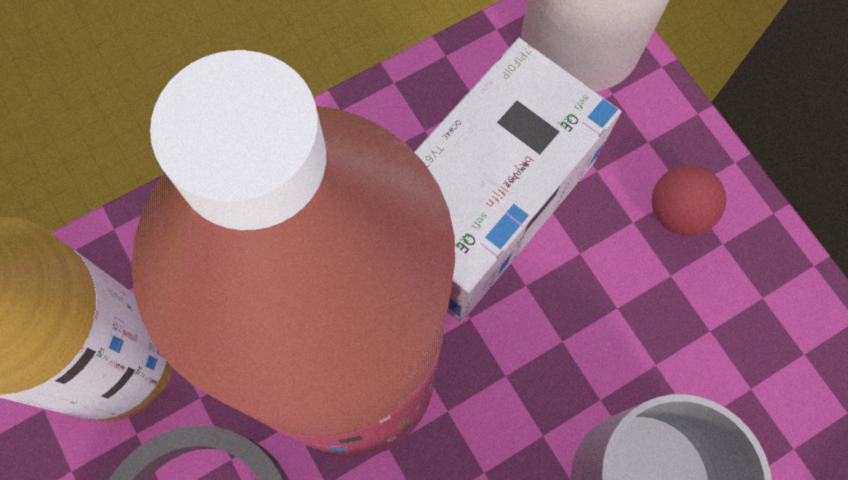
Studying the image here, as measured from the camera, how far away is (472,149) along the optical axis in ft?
1.337

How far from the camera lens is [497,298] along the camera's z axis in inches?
18.02

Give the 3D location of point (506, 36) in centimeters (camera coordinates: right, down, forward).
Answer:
(5.2, -12.7, 50.9)

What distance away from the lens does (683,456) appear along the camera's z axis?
429 millimetres

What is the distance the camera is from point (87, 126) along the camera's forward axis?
1.199 m

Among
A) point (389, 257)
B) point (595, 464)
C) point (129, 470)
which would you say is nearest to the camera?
point (389, 257)

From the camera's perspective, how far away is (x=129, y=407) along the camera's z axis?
1.372 ft

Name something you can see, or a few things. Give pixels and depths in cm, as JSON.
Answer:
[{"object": "bottle", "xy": [293, 257], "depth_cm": 17.1}]

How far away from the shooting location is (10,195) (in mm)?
1165

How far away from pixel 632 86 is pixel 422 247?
1.098 ft

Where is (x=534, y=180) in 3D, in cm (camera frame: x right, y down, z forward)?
(5.5, -2.9, 40.3)

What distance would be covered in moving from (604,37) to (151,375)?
296 mm

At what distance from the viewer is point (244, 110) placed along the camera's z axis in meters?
0.148

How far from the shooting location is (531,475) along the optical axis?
16.89 inches

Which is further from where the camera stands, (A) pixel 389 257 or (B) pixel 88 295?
(B) pixel 88 295

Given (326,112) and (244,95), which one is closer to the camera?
(244,95)

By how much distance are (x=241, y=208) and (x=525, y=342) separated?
323 mm

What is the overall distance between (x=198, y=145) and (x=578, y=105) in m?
0.299
